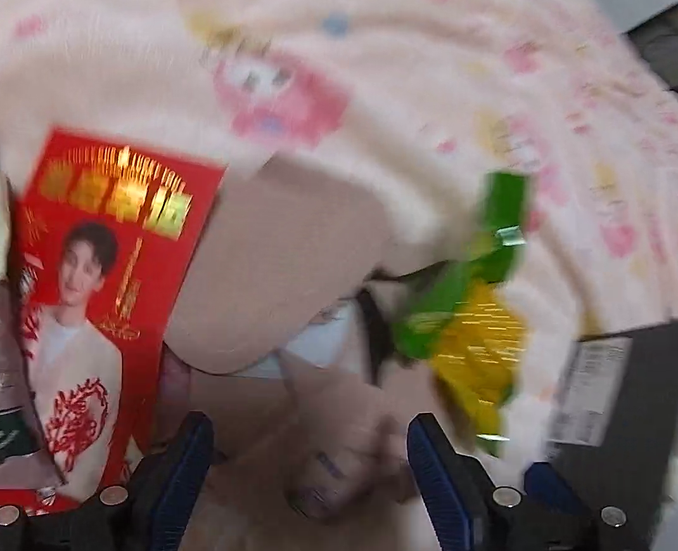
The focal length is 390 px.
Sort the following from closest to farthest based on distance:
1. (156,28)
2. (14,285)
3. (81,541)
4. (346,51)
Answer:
1. (81,541)
2. (14,285)
3. (156,28)
4. (346,51)

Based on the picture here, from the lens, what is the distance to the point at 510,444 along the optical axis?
20.1 centimetres

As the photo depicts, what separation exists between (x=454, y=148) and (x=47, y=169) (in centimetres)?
21.0

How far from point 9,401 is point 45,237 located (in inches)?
2.39

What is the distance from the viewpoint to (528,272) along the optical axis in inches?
9.09

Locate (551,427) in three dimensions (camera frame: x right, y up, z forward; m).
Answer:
(0.152, -0.100, 0.229)

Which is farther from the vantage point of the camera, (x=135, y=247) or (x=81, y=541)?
(x=135, y=247)

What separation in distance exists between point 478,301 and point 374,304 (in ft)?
0.169

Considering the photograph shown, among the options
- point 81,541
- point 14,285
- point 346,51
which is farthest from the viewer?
point 346,51

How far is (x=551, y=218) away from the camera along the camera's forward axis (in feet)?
0.833

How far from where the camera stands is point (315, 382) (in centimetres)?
13.6

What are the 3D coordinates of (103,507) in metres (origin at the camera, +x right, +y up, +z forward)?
(-0.052, -0.050, 0.063)

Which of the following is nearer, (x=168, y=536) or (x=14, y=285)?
(x=168, y=536)

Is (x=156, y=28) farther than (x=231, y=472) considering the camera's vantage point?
Yes

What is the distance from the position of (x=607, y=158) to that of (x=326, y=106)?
0.351 metres

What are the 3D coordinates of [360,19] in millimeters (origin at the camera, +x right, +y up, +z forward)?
(17, 165, 211)

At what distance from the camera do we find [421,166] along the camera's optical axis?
20.3 cm

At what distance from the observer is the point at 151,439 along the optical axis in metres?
0.113

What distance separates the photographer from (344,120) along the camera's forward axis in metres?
0.190

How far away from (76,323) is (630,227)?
1.549 ft

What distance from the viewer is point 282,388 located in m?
0.133

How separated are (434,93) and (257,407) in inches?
8.30

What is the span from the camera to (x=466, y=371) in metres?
0.162
